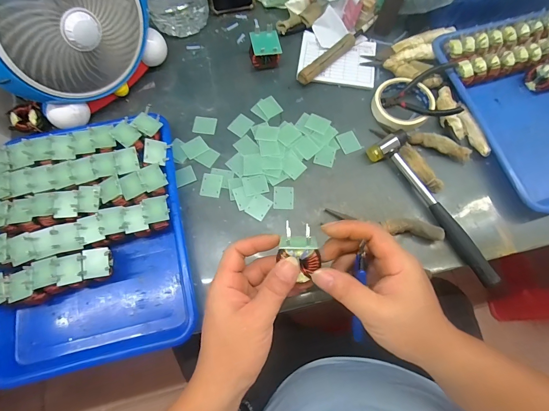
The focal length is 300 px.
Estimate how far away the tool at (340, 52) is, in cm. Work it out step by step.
Edge pixels: (298, 81), (377, 16)
True size across the view ≈ 17.6 cm
Size in the image = √((377 - 298)² + (81 - 16)²) = 102 px
Distance = focal length · true size / size in the image = 300 · 17.6 / 102 = 51.8 cm
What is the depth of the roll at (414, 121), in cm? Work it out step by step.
Edge pixels: (370, 104), (436, 104)
True size across the view ≈ 10.6 cm
Size in the image = 436 - 370 = 66 px
Distance = focal length · true size / size in the image = 300 · 10.6 / 66 = 48.2 cm
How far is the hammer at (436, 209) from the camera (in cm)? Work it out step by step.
Edge pixels: (376, 143), (500, 280)
True size across the view ≈ 26.5 cm
Size in the image = √((500 - 376)² + (280 - 143)²) = 185 px
Distance = focal length · true size / size in the image = 300 · 26.5 / 185 = 43.0 cm
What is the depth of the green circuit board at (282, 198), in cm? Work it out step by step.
Edge pixels: (283, 186), (283, 209)
True size across the view ≈ 3.4 cm
Size in the image = 209 - 186 = 23 px
Distance = focal length · true size / size in the image = 300 · 3.4 / 23 = 44.3 cm
